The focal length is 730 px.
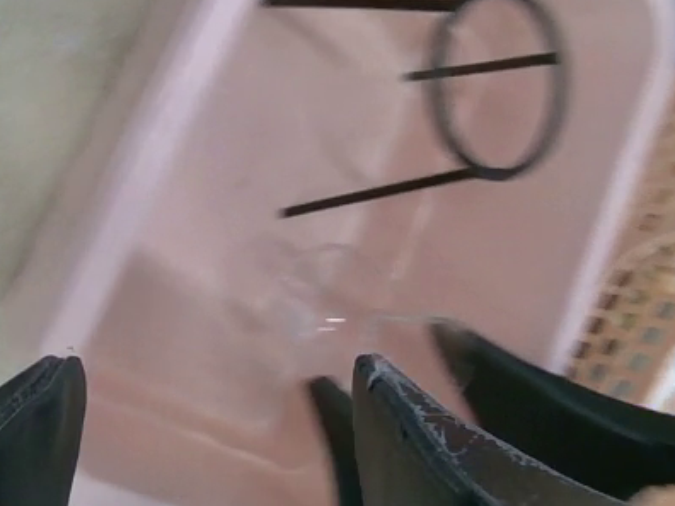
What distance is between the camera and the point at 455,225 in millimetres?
382

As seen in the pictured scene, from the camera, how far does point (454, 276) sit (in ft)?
1.208

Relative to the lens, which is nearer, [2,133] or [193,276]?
[2,133]

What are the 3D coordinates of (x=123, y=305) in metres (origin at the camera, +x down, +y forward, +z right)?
(0.026, 0.353, -0.106)

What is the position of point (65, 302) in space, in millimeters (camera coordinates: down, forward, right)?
(14, 196, -75)

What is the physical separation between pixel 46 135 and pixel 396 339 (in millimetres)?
199

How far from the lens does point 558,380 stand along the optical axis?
0.885 feet

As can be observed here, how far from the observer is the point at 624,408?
0.256 meters

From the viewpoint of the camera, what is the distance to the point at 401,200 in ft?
1.379

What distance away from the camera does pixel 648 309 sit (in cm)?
50.5

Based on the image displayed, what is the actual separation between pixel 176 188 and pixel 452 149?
0.491 ft

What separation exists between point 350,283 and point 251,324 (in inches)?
2.45

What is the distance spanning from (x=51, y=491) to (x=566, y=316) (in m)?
0.245

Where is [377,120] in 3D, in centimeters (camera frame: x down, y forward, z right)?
(-7.7, 43.2, 2.2)

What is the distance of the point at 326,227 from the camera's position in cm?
41.7

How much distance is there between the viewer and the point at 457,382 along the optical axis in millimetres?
300

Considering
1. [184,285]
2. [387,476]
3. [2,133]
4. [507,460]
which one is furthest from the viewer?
[184,285]

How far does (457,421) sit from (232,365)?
0.295 meters

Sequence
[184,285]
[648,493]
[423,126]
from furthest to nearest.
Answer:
[423,126]
[184,285]
[648,493]

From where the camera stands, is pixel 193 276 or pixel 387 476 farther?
pixel 193 276

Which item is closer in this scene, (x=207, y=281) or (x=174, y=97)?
(x=174, y=97)

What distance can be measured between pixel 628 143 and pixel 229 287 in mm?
201

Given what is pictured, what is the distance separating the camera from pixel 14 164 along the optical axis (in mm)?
322
